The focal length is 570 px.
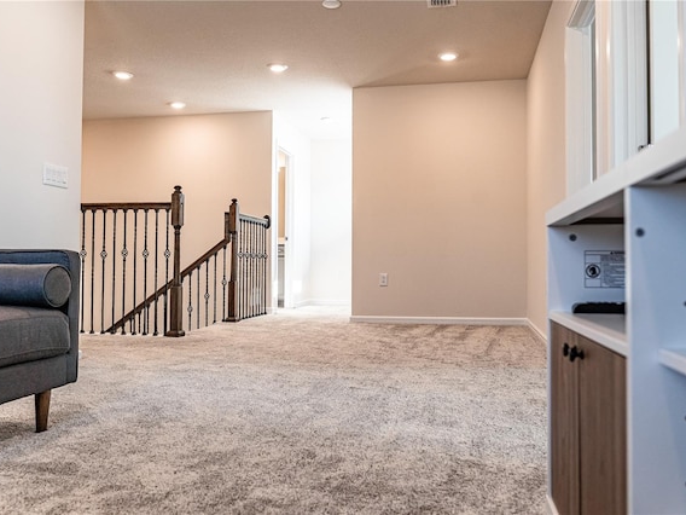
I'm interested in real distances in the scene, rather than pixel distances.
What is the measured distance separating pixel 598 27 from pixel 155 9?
2679 mm

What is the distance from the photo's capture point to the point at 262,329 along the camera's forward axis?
4511mm

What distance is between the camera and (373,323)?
5.12m

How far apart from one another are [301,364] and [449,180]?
2.79 metres

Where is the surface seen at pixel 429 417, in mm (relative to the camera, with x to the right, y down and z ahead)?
(287, 532, 1884)

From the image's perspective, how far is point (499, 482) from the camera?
1.33 metres

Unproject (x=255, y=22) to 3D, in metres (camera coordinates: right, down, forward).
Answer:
(-0.59, -1.59, 3.86)

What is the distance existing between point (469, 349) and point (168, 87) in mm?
3718

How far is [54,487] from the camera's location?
1306 millimetres

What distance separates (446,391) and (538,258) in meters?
2.31

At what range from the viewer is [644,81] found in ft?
7.66

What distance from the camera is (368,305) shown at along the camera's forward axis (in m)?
5.27

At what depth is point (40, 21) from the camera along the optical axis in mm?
2927

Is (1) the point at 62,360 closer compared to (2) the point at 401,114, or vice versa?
(1) the point at 62,360

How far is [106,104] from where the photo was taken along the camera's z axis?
5.92 meters

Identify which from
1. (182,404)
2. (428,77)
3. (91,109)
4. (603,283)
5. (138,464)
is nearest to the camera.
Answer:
(603,283)

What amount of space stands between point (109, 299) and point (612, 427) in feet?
21.6

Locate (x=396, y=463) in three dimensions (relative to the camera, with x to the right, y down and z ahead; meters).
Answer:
(0.14, 0.53, 1.46)

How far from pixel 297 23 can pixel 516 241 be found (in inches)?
103

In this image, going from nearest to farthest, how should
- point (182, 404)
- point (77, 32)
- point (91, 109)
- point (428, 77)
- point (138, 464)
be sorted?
point (138, 464) < point (182, 404) < point (77, 32) < point (428, 77) < point (91, 109)

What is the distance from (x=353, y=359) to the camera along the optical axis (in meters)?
3.09

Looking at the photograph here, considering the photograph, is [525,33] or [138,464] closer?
[138,464]

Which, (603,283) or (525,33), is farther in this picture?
(525,33)
